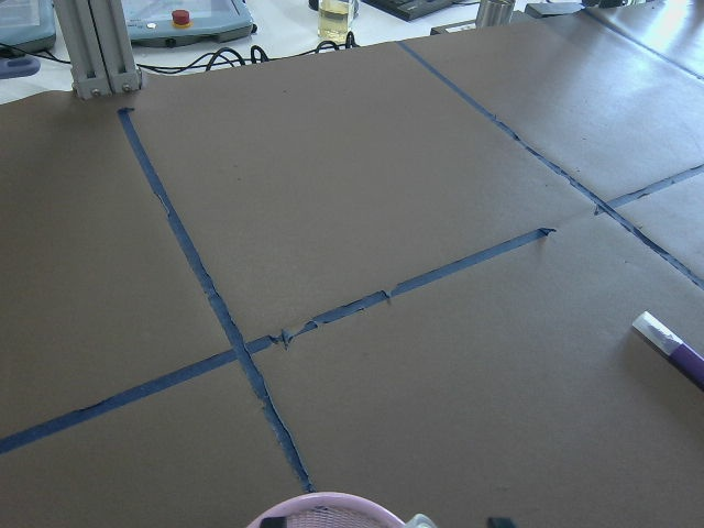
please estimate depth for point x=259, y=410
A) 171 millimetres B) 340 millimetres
B

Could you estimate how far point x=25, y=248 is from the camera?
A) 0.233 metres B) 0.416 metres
B

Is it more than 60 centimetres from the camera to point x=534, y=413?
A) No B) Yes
A

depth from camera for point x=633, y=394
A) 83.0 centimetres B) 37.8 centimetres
B

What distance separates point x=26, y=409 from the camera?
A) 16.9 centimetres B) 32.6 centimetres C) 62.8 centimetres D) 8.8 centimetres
B

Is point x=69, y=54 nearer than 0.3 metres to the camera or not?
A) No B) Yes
A

